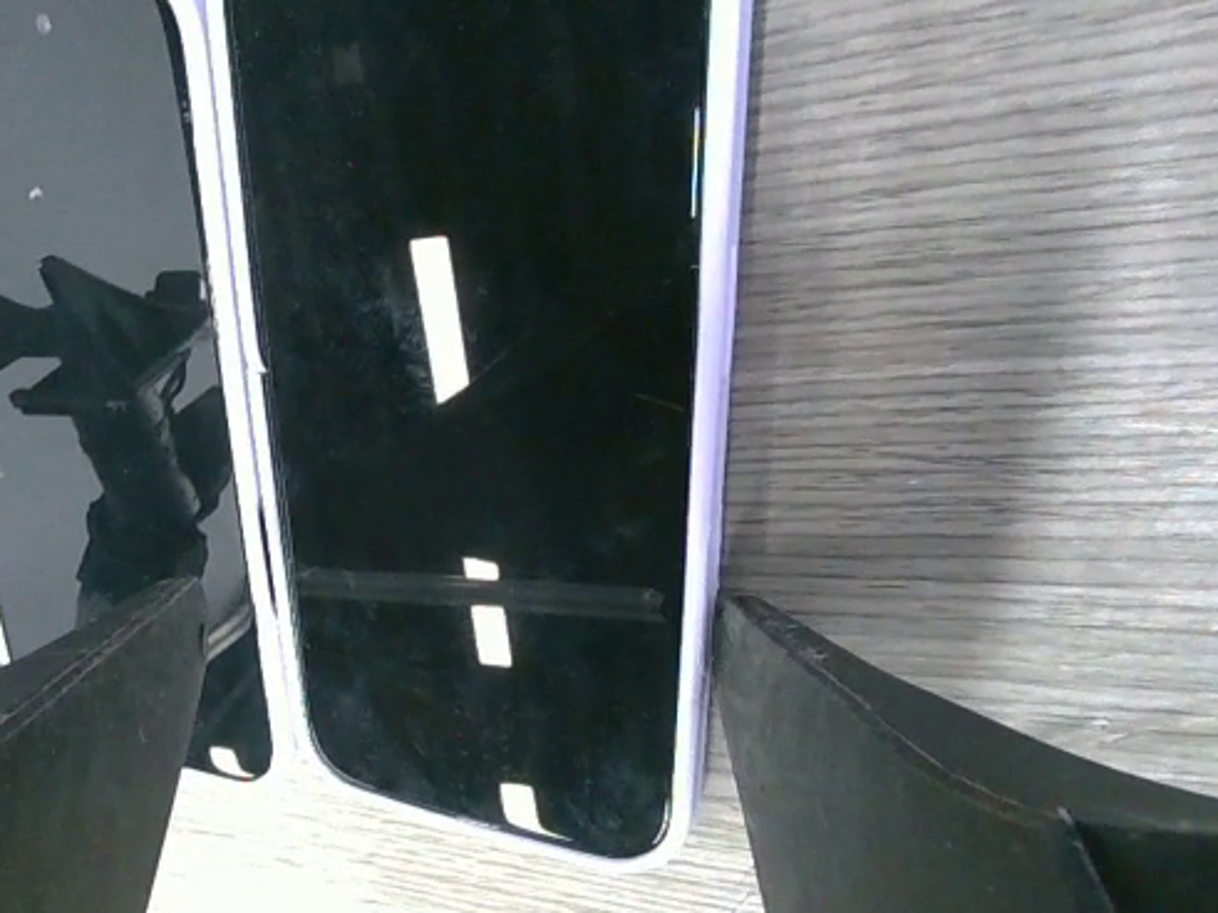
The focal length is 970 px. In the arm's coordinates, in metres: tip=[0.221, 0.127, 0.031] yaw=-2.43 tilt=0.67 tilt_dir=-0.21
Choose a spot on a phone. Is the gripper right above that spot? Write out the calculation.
Phone: at (482, 100)
Spot straight below the gripper: (473, 595)
Error right in the picture ~ 0.001 m
Error up in the picture ~ 0.073 m
Picture right, in the arm's axes = (cos(yaw), sin(yaw)) = (cos(-2.43), sin(-2.43)) = (-0.757, -0.653)
Picture up, in the arm's axes = (-sin(yaw), cos(yaw)) = (0.653, -0.757)
Move = error right * picture right + error up * picture up = 0.001 * (-0.757, -0.653) + 0.073 * (0.653, -0.757) = (0.047, -0.056) m
Goal = tip + move = (0.221, 0.127) + (0.047, -0.056) = (0.268, 0.071) m
Length of the move = sqrt(0.047**2 + (-0.056)**2) = 0.073 m
Lined up (within 0.02 m)? 0.073 >= 0.02, so no
